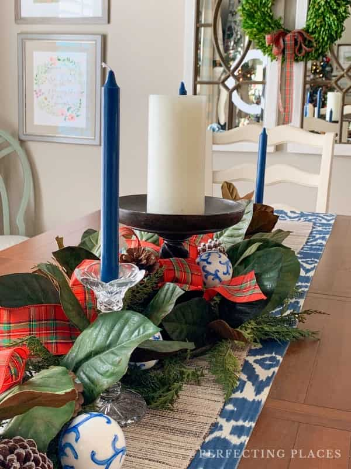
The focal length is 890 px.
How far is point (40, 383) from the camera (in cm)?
98.6
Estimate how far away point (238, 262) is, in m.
1.46
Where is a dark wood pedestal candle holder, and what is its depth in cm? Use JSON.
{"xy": [180, 222], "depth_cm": 129.9}
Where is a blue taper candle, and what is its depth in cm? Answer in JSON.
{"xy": [109, 178], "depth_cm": 108.4}
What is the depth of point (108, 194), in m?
1.09
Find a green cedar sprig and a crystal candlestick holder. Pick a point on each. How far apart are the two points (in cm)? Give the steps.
Green cedar sprig: at (278, 327), depth ~ 141.0 cm
Crystal candlestick holder: at (112, 304), depth ~ 109.2 cm
Difference in the image plane ~ 24.7 cm
Depth difference = 141.0 - 109.2 = 31.8 cm
Total distance = sqrt(difference in the image plane**2 + depth difference**2) = sqrt(24.7**2 + 31.8**2) = 40.3 cm
